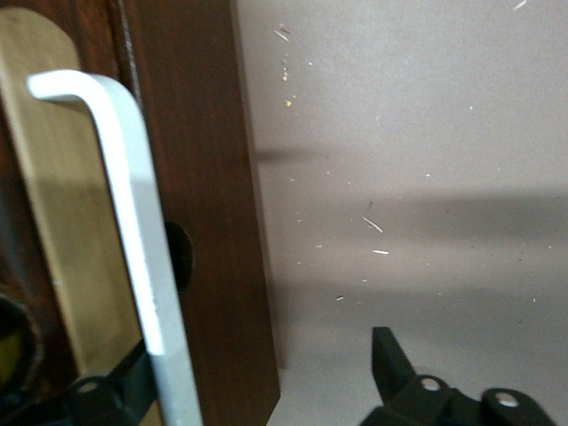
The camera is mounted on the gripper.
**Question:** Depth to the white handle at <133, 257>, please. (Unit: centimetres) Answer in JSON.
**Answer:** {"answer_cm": 11.5}

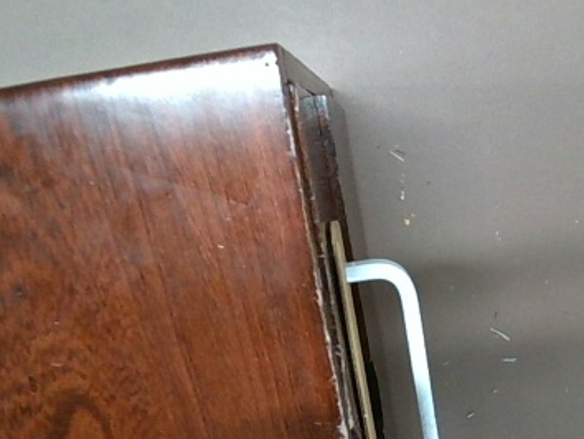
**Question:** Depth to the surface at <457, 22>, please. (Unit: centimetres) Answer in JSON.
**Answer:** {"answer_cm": 41.3}

